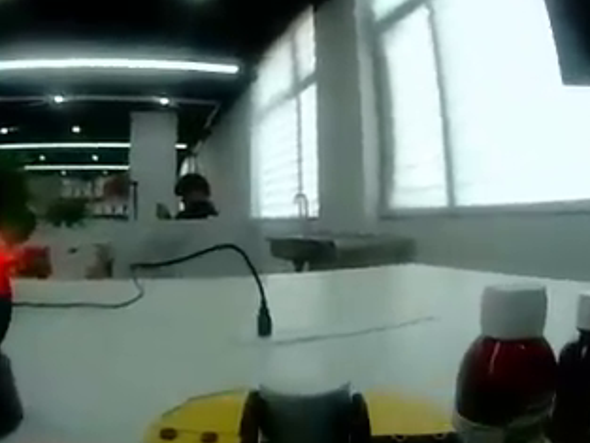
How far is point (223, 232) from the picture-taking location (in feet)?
4.124

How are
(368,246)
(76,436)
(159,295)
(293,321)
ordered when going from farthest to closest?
(368,246) > (159,295) > (293,321) > (76,436)

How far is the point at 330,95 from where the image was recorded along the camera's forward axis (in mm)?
2597

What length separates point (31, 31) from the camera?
8.378 feet

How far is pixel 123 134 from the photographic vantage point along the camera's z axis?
4.690 m

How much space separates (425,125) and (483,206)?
0.552 meters

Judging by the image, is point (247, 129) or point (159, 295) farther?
point (247, 129)

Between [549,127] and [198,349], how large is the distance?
1.405 meters

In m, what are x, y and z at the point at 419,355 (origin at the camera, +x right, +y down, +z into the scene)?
(0.130, 0.140, 0.387)

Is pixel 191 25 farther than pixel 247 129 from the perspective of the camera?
No

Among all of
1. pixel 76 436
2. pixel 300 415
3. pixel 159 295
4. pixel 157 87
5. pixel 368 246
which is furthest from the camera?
pixel 157 87

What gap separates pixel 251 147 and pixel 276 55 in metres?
1.131

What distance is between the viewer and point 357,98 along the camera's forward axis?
231.2cm

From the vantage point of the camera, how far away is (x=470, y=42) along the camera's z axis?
5.036ft

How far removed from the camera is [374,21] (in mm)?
2198

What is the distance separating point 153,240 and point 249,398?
109.4 cm

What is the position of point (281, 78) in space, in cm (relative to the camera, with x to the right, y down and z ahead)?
(-12.2, -133.8, 356.7)

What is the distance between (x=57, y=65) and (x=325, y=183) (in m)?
2.782

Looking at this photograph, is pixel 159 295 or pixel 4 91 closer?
pixel 159 295

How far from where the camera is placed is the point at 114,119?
4499 millimetres

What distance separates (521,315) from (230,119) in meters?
4.952

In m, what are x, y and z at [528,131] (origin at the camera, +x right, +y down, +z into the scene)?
(0.894, -0.348, 1.314)

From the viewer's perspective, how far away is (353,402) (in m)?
0.108
